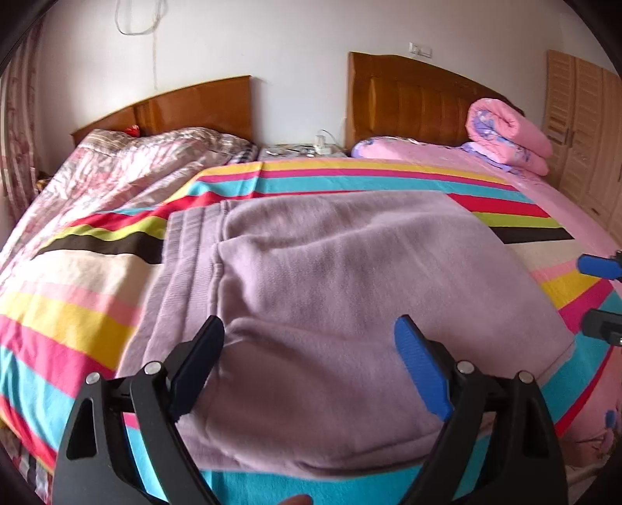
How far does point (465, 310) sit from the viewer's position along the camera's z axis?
0.128 m

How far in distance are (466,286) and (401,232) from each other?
0.066 metres

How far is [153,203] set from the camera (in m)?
0.693

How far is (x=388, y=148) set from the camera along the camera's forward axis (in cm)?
104.7

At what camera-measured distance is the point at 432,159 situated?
37.86 inches

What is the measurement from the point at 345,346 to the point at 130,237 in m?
0.290

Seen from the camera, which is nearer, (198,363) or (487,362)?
(198,363)

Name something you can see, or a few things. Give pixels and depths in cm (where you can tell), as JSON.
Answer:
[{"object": "rolled pink quilt", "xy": [505, 136]}, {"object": "floral duvet", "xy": [128, 171], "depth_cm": 94.7}, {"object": "wooden wardrobe", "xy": [583, 128]}, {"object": "cluttered nightstand", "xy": [303, 150], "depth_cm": 131.3}]

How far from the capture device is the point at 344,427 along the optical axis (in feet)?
0.264

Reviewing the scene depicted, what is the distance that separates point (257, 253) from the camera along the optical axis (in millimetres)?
154

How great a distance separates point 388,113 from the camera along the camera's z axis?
1244 millimetres

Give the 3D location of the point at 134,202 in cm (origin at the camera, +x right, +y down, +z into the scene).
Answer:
(-60.6, -18.5, 65.5)

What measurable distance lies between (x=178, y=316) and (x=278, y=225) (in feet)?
0.329

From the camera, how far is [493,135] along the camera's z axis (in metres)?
1.044

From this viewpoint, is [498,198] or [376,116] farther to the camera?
[376,116]

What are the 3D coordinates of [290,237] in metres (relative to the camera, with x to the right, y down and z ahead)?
(-0.014, -0.013, 0.174)

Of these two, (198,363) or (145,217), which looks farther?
(145,217)

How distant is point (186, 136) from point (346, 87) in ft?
3.368
